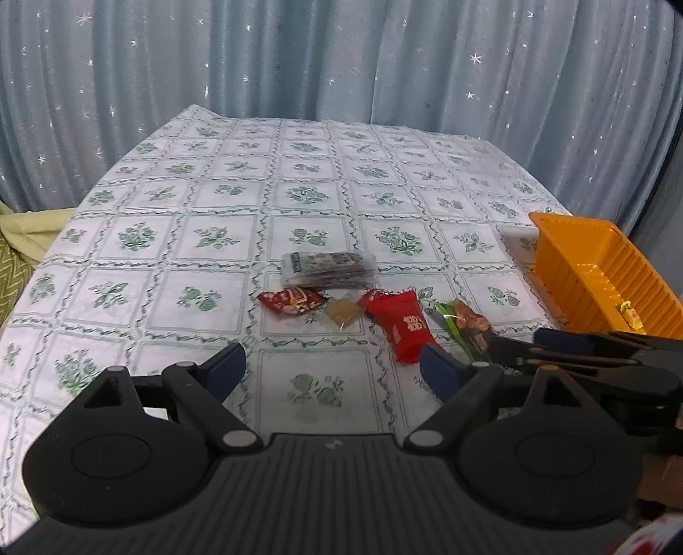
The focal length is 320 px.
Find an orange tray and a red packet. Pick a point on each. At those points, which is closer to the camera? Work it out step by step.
Orange tray: pixel (589, 267), depth ≈ 36.2 cm
Red packet: pixel (399, 313), depth ≈ 24.7 cm
Compare the depths: 24.7 < 36.2
Closer to the camera: red packet
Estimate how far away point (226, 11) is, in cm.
50.7
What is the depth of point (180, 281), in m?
0.278
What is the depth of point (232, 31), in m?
0.545
